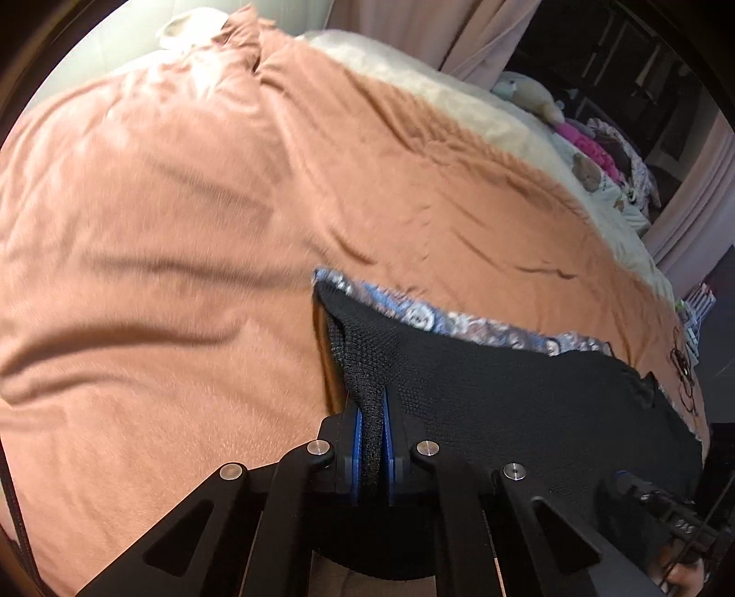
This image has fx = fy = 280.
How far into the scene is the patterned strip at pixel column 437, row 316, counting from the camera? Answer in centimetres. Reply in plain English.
Roughly 22.2 centimetres from the viewpoint.
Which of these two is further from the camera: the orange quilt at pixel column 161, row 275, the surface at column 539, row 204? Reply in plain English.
The surface at column 539, row 204, it's more distant.
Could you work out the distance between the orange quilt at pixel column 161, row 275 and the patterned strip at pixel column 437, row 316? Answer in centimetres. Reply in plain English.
roughly 19.8 centimetres
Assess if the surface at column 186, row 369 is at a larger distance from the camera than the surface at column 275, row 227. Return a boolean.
False
